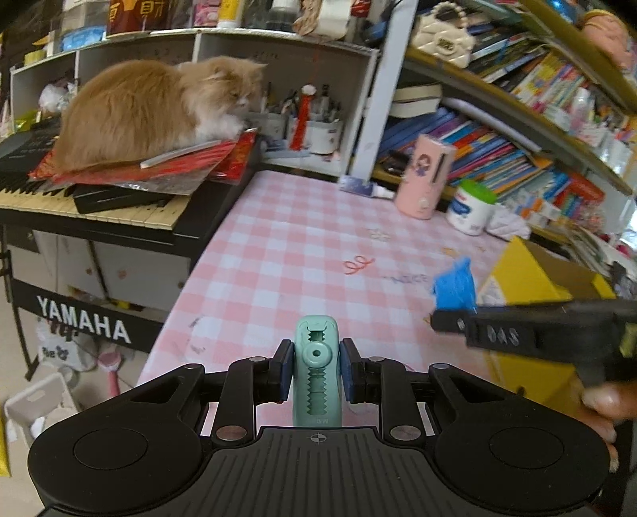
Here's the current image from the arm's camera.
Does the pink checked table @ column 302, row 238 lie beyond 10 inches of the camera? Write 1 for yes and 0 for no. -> 1
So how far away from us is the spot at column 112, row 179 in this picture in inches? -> 12.9 inches
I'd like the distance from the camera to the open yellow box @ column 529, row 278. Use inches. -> 11.6 inches
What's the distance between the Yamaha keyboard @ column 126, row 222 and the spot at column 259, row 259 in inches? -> 8.2 inches
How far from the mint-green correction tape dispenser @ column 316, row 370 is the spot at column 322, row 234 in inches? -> 13.4 inches
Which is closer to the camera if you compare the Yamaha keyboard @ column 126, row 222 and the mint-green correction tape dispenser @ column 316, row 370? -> the mint-green correction tape dispenser
